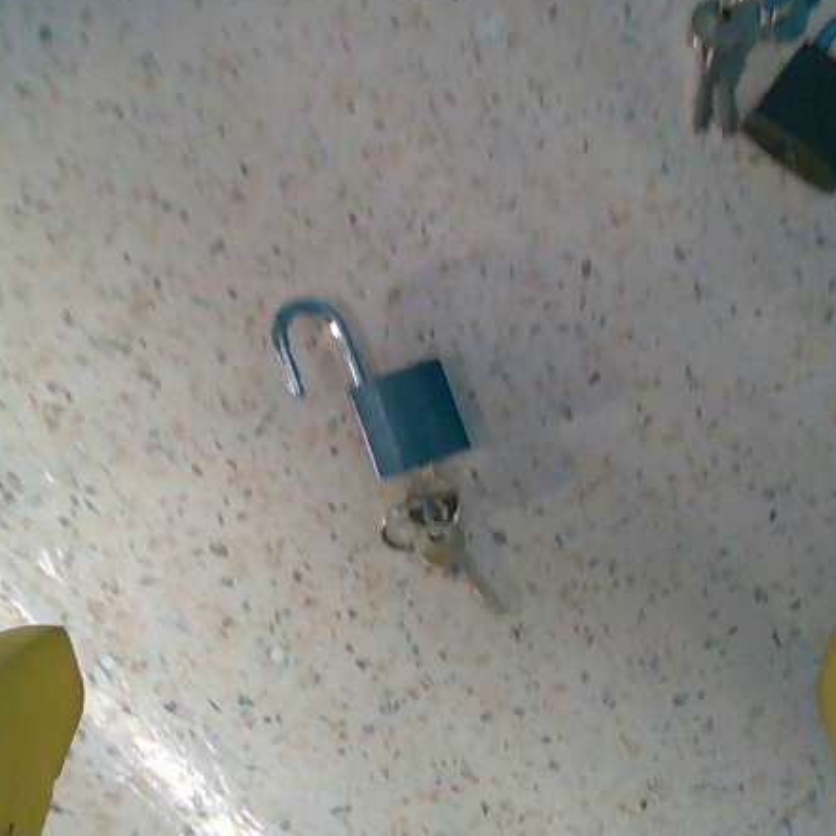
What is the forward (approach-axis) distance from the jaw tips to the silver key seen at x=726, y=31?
0.160 meters ahead.
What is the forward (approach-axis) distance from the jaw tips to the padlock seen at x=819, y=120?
0.138 meters ahead.
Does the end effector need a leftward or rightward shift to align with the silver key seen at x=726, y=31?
My answer: right.
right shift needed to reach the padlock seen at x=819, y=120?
yes
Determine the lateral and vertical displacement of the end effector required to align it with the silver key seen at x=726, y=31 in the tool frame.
Shift 0.079 meters to the right and 0.071 meters up.
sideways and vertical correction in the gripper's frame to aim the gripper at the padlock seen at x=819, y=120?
The in-plane displacement from the gripper axis to the padlock seen at x=819, y=120 amounts to 0.099 meters to the right and 0.050 meters up.
